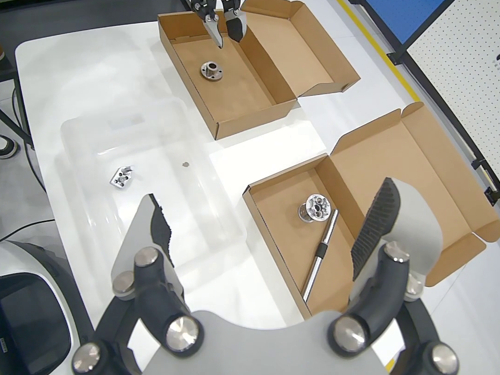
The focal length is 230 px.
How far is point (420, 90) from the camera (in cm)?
156.9
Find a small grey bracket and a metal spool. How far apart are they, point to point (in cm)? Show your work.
Small grey bracket: at (121, 177), depth: about 41.3 cm
Metal spool: at (313, 208), depth: about 45.3 cm
Gap in the image plane: about 37.0 cm
Depth gap = 45.3 - 41.3 = 4.0 cm
Distance = sqrt(gap in the image plane^2 + depth gap^2) = sqrt(37.0^2 + 4.0^2) = 37.2 cm
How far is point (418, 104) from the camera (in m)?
0.49
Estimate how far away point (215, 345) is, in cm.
5.6
